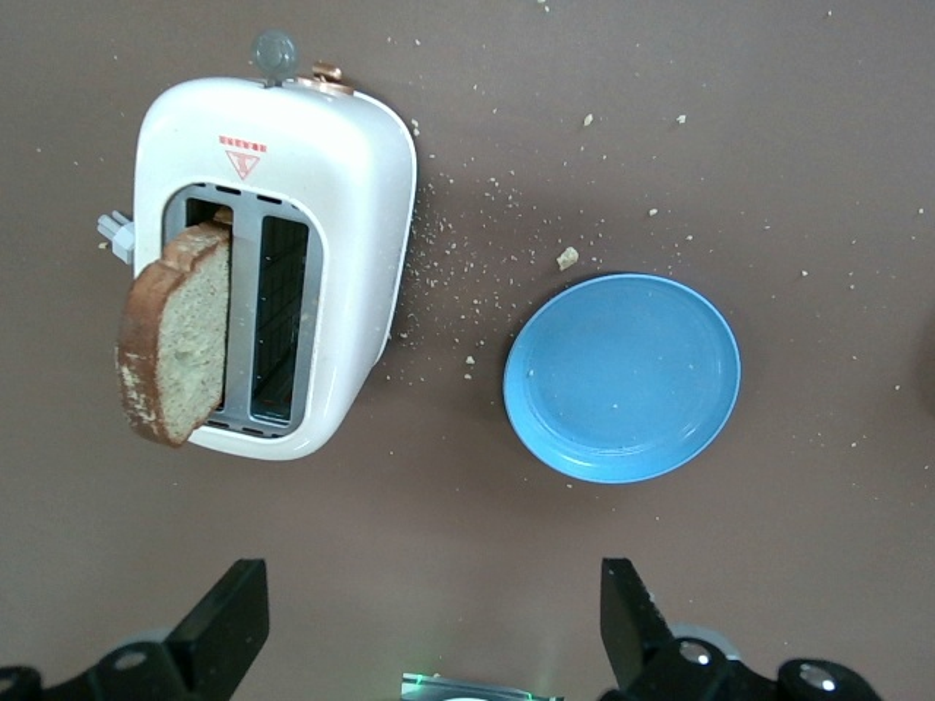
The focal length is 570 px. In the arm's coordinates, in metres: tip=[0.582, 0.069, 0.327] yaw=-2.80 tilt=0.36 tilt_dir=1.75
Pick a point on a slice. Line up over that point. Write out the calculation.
Slice: at (173, 324)
Where the gripper would land: (482, 259)
Offset right in the image ≈ -0.140 m
Offset up in the image ≈ 0.028 m (measured parallel to the ground, though from here the point appears below the landing spot)
Image right, in the arm's axes = (cos(yaw), sin(yaw)) = (cos(-2.80), sin(-2.80)) = (-0.942, -0.335)
Image up, in the arm's axes = (-sin(yaw), cos(yaw)) = (0.335, -0.942)
Move = offset right · image right + offset up · image up = -0.140 · (-0.942, -0.335) + 0.028 · (0.335, -0.942) = (0.141, 0.021) m
New position = tip + move = (0.582, 0.069) + (0.141, 0.021) = (0.723, 0.090) m
Distance to move = √(0.141² + 0.021²) = 0.143 m
Lined up before moving (within 0.02 m)? 0.143 ≥ 0.02, so no
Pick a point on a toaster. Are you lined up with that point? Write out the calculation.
Toaster: at (310, 161)
Where the gripper would land: (482, 259)
Offset right in the image ≈ -0.079 m
Offset up in the image ≈ 0.096 m
Image right, in the arm's axes = (cos(yaw), sin(yaw)) = (cos(-2.80), sin(-2.80)) = (-0.942, -0.335)
Image up, in the arm's axes = (-sin(yaw), cos(yaw)) = (0.335, -0.942)
Move = offset right · image right + offset up · image up = -0.079 · (-0.942, -0.335) + 0.096 · (0.335, -0.942) = (0.107, -0.064) m
New position = tip + move = (0.582, 0.069) + (0.107, -0.064) = (0.689, 0.005) m
Distance to move = √(0.107² + (-0.064)²) = 0.125 m
Lined up (within 0.02 m)? 0.125 ≥ 0.02, so no
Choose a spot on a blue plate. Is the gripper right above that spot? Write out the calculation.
Blue plate: at (621, 383)
Where the gripper would land: (482, 259)
Offset right in the image ≈ 0.121 m
Offset up in the image ≈ -0.110 m
Image right, in the arm's axes = (cos(yaw), sin(yaw)) = (cos(-2.80), sin(-2.80)) = (-0.942, -0.335)
Image up, in the arm's axes = (-sin(yaw), cos(yaw)) = (0.335, -0.942)
Move = offset right · image right + offset up · image up = 0.121 · (-0.942, -0.335) + (-0.110) · (0.335, -0.942) = (-0.151, 0.063) m
New position = tip + move = (0.582, 0.069) + (-0.151, 0.063) = (0.431, 0.132) m
Distance to move = √((-0.151)² + 0.063²) = 0.164 m
Lined up (within 0.02 m)? 0.164 ≥ 0.02, so no
